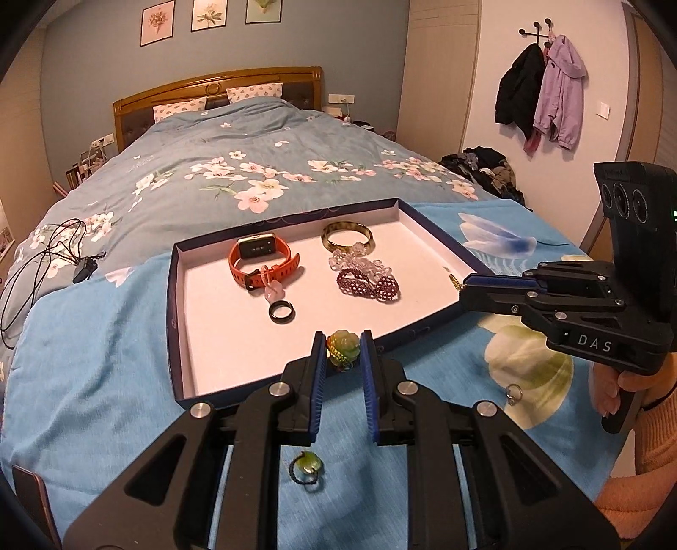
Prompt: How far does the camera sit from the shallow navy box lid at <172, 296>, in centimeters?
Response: 19.1 cm.

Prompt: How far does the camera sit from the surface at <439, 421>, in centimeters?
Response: 6.2 cm.

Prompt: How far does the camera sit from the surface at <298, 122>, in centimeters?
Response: 145.8 cm.

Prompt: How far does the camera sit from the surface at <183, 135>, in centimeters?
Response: 111.0 cm.

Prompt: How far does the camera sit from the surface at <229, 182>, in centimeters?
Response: 52.5 cm.

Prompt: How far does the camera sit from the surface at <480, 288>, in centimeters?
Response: 15.0 cm.

